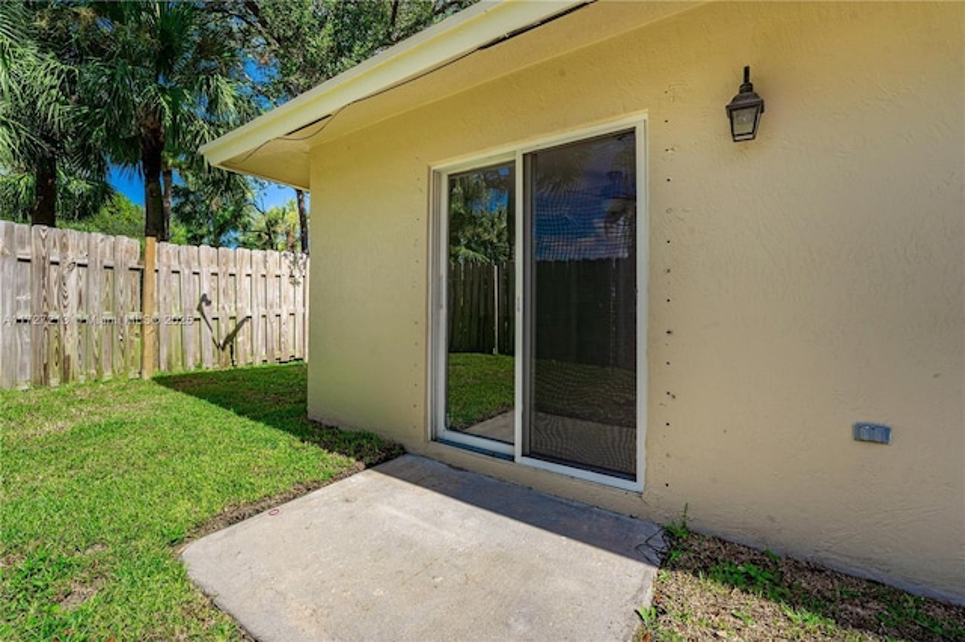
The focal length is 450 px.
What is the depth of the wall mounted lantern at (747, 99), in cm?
217.4
